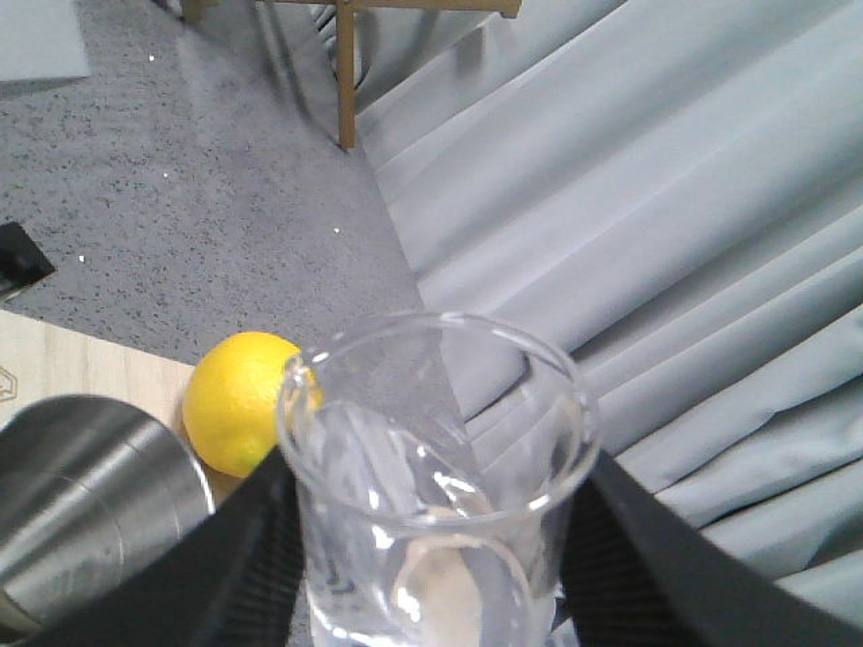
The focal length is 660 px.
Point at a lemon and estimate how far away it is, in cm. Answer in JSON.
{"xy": [232, 391], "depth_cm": 30.2}
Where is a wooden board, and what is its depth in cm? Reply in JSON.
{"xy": [49, 360], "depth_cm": 29.5}
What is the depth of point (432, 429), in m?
0.12
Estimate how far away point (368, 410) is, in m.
0.12
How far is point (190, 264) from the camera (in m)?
0.45
